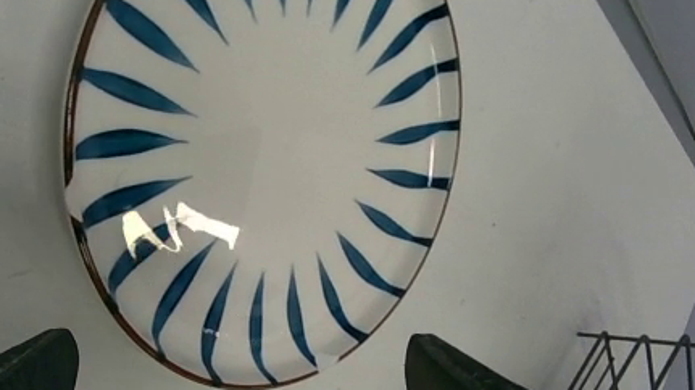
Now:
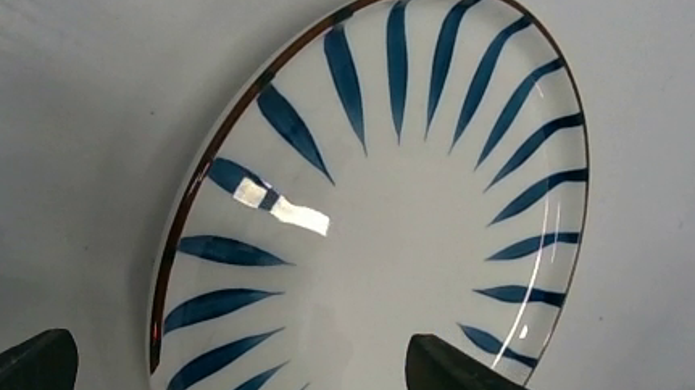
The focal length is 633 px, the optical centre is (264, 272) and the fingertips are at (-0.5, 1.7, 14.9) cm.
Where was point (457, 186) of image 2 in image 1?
[341, 64]
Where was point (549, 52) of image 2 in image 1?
out of view
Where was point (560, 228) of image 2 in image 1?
[442, 117]
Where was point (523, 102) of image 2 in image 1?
out of view
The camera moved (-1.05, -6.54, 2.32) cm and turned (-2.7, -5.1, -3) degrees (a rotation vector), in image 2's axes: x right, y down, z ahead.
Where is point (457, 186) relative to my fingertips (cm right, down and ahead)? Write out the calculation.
Match in image 1: (341, 64)
Lens distortion: small
Without the rotation = (341, 64) rotated by (2.7, 5.1, 3) degrees = (413, 33)
Disparity in y = 33 - 186 = -153 px
Pixels from centre = 33 - 272 = -239 px
Depth = (focal length * move down - pixels from centre * move ahead) / disparity = (633 * (-6.54) - (-239) * 2.32) / (-153) = (-4139.82 - (-554.48)) / (-153) = -3585.34 / (-153) = 23.4 cm
Right of the camera = (x - centre x) * depth / focal length = (457 - 264) * 23.4 / 633 = 7.1 cm
Down from the camera = (y - centre y) * depth / focal length = (186 - 272) * 23.4 / 633 = -3.2 cm
Offset = (right, down, depth) - fingertips = (7.1, -3.2, 23.4) - (-0.5, 1.7, 14.9) = (7.6, -4.9, 8.5) cm
Between the fingers? no
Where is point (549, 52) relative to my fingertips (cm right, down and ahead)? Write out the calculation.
Match in image 1: out of view, so can't triangulate
Depth by eye: about 22.8 cm
Right of the camera: about 10.4 cm
Down from the camera: about -8.0 cm
Offset = (right, down, depth) - fingertips = (10.4, -8.0, 22.8) - (-0.5, 1.7, 14.9) = (10.9, -9.7, 7.9) cm
Between the fingers? no
